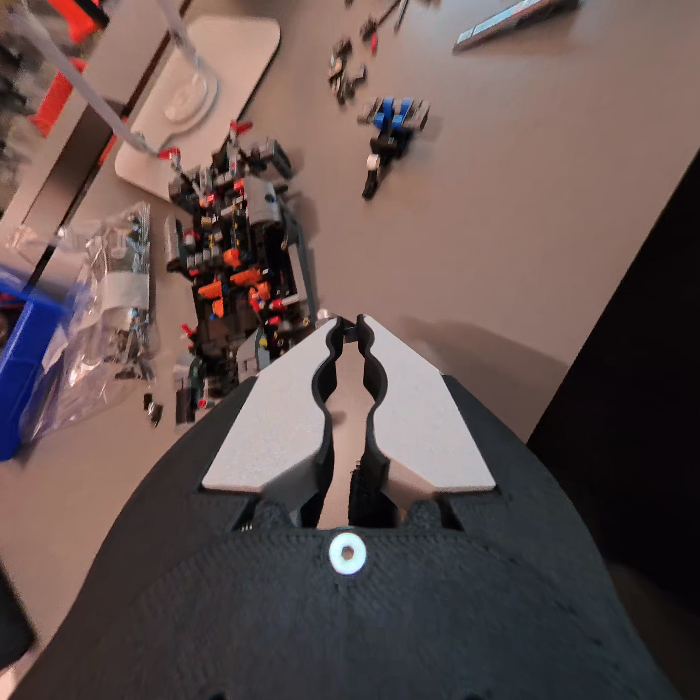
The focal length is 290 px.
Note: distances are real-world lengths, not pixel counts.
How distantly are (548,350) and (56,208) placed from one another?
621mm

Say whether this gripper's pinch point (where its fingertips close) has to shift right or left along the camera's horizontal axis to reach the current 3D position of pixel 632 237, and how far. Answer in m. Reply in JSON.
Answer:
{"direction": "right", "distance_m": 0.177}

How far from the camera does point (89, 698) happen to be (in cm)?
3.6

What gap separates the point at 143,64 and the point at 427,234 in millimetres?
491

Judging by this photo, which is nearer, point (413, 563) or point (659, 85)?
point (413, 563)

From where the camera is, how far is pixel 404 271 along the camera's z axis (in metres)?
0.23

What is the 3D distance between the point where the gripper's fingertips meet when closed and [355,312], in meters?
0.09

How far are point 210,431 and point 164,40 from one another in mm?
590

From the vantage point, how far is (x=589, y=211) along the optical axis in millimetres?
195

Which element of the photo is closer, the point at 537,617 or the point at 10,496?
the point at 537,617

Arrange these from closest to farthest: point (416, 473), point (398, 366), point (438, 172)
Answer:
point (416, 473) → point (398, 366) → point (438, 172)

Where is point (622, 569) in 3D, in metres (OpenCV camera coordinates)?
(0.149, 0.120, 0.161)

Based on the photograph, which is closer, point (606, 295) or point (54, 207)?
point (606, 295)

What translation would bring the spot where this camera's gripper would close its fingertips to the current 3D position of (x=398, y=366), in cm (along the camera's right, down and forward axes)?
(1.6, 2.1, -5.3)

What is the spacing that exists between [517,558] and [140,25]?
71.3 centimetres

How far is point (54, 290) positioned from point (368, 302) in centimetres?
42.4

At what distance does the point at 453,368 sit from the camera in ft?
0.68

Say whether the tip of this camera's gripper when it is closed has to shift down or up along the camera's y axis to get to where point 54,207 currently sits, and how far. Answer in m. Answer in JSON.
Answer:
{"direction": "up", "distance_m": 0.187}

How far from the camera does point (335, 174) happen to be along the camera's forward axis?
267 mm

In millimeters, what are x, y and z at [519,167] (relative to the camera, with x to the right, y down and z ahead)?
(124, -133, 214)

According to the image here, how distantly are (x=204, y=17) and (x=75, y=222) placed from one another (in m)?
0.31

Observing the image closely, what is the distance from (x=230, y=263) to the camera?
0.756 feet

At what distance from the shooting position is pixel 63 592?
0.930ft

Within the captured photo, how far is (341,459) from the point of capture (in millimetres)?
221

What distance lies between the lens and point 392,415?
0.264 feet

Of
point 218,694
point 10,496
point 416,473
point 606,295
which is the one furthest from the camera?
point 10,496

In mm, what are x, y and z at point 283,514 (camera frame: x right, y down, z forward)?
(-13, 32, 58)
